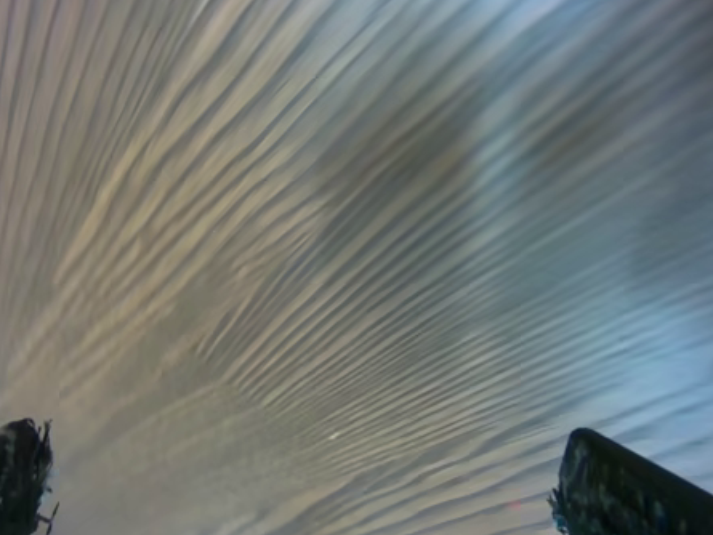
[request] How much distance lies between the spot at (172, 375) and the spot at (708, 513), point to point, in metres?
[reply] 0.228 metres
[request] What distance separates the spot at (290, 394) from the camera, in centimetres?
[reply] 22.1 centimetres
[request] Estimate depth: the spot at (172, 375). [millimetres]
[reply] 251 millimetres
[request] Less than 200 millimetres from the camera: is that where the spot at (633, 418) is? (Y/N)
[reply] Y
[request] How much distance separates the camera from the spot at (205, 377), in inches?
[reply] 9.5 inches
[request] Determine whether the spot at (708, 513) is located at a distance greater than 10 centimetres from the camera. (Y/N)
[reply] N
